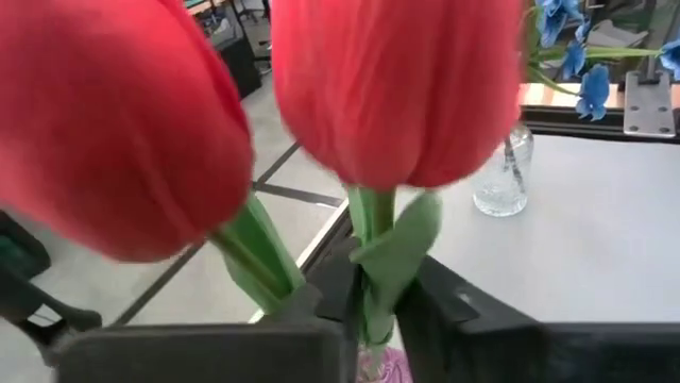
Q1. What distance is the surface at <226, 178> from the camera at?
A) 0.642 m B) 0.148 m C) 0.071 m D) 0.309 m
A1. C

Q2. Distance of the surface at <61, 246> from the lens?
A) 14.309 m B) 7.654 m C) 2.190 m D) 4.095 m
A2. C

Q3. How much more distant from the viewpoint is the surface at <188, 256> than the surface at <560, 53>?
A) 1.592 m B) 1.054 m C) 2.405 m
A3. A

